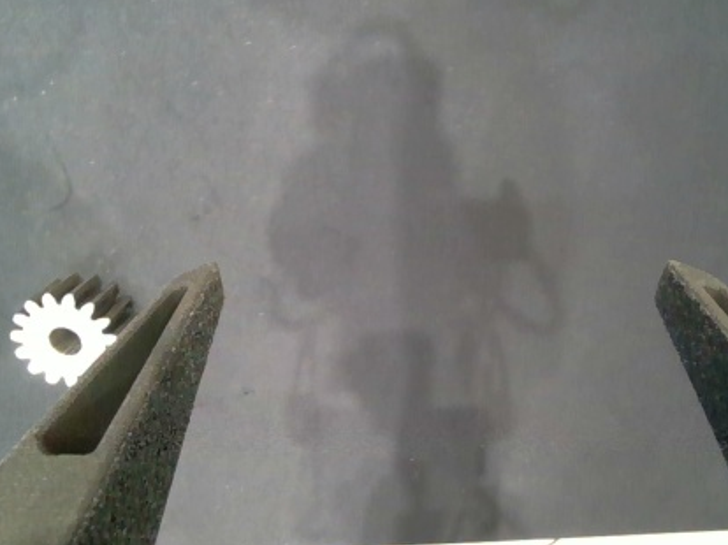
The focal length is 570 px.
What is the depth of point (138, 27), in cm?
25.3
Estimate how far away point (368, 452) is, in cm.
34.7
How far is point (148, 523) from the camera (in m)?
0.088
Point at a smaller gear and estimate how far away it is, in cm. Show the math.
Pixel: (69, 322)
Endpoints: (28, 366), (101, 288)
Span in the image = sqrt((101 - 28)**2 + (366 - 288)**2) = 107 px
True span ~ 5.1 cm
Depth = focal length * true span / span in the image = 570 * 5.1 / 107 = 27.2 cm
